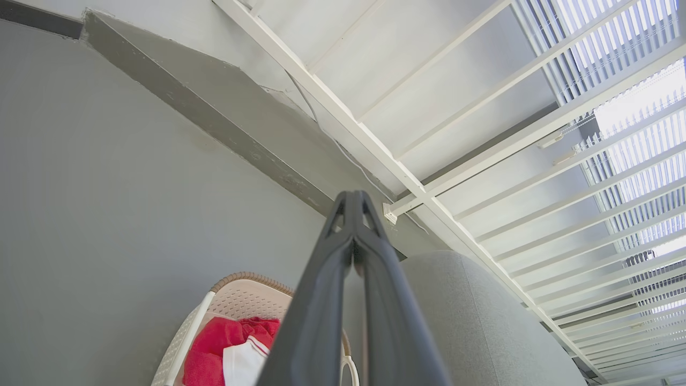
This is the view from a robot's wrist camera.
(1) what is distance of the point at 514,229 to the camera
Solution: 1.053 m
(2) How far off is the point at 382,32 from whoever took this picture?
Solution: 0.834 m
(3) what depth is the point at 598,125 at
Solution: 0.820 m
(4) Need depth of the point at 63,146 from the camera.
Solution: 0.412 m
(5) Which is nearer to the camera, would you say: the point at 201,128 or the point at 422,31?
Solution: the point at 201,128
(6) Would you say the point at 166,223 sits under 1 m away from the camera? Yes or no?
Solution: yes
